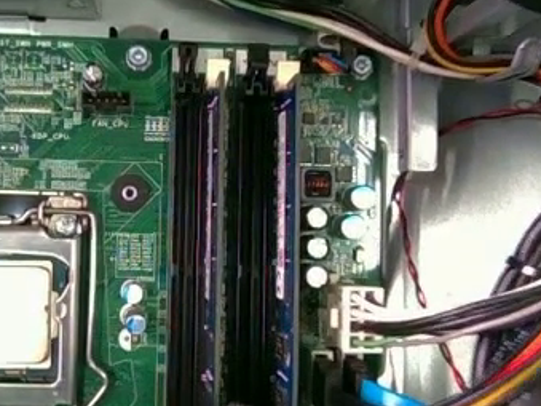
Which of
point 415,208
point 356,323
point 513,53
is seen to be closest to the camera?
point 356,323

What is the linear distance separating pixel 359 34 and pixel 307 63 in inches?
0.73

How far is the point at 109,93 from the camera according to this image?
0.19 metres

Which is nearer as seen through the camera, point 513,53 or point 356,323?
point 356,323

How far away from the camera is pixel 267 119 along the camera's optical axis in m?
0.20

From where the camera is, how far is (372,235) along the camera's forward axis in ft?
0.69

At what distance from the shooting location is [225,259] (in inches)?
7.69

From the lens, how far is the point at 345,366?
7.69 inches

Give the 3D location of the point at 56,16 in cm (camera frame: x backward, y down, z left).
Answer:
(-20.1, -6.2, 7.1)

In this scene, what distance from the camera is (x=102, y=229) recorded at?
0.640 feet

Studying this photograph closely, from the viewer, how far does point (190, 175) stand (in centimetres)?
19.8

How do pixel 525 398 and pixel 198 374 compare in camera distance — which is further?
pixel 198 374

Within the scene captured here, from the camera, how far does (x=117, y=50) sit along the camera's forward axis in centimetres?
19.9

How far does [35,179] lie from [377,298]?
0.11 metres

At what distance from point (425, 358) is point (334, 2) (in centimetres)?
12.5

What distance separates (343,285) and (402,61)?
0.07 m

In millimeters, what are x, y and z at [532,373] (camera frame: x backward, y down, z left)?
(-162, 41, -62)
